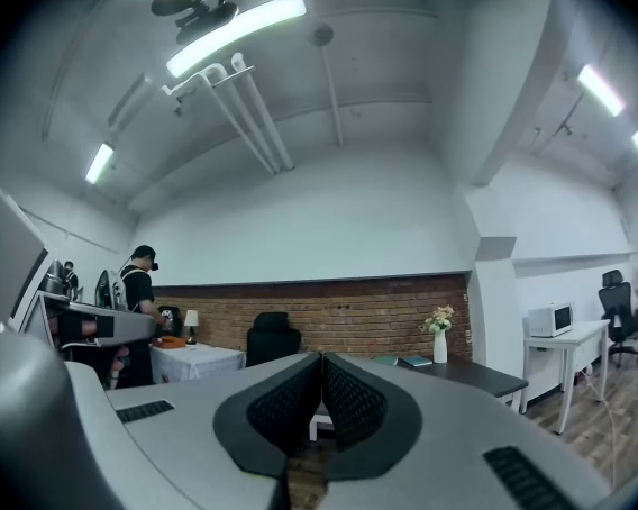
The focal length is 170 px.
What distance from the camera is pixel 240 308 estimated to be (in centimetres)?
159.5

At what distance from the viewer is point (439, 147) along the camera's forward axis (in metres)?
1.503

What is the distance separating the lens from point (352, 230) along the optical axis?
1462mm

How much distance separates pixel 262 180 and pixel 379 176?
134.8 centimetres

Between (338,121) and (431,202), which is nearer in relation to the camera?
(431,202)

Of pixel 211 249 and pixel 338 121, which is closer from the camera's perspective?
pixel 338 121

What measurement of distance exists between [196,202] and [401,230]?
270.4 centimetres

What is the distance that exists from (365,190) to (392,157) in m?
0.579

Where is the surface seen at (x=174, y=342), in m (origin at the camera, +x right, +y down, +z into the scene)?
(-1.383, 0.792, 1.208)

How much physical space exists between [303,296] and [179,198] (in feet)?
9.055

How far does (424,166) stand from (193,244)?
2.831 m

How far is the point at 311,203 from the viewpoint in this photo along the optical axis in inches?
65.27

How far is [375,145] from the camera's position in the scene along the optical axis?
1.784 m

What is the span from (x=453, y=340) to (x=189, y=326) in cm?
258.7

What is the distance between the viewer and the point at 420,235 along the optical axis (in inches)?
51.79

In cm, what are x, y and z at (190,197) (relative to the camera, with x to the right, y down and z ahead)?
(-201.9, -94.2, 228.1)

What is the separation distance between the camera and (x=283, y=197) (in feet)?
5.824

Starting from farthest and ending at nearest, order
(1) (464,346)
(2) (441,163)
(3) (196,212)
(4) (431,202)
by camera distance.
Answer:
(3) (196,212), (2) (441,163), (4) (431,202), (1) (464,346)

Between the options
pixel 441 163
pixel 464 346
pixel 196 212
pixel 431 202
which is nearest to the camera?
pixel 464 346

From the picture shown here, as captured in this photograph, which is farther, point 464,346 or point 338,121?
point 338,121

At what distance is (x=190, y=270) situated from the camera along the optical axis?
177.0cm

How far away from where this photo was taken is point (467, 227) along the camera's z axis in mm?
1135

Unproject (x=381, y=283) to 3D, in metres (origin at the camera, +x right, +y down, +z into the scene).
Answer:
(0.536, 0.243, 1.385)
